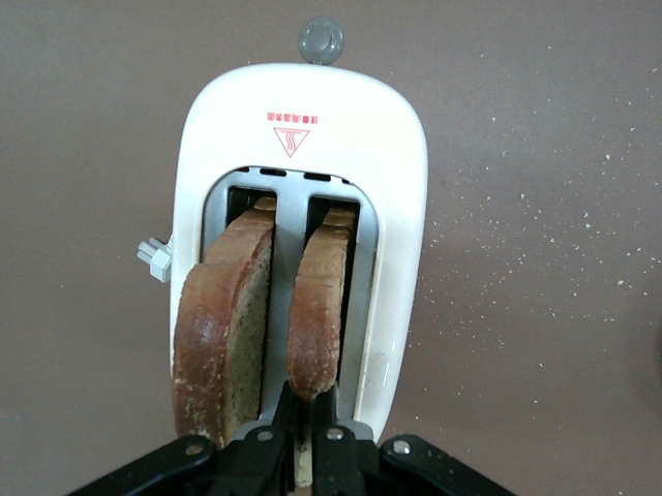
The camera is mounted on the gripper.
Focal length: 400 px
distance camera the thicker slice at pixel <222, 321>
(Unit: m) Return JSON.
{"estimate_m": 0.133}
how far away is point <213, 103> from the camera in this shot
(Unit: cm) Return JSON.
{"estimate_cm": 18.7}
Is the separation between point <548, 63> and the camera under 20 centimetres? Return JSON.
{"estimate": false}
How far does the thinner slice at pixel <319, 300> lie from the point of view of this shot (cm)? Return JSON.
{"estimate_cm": 13.7}
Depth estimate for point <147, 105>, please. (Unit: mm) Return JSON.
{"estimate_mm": 355}
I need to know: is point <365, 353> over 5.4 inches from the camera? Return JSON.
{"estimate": true}
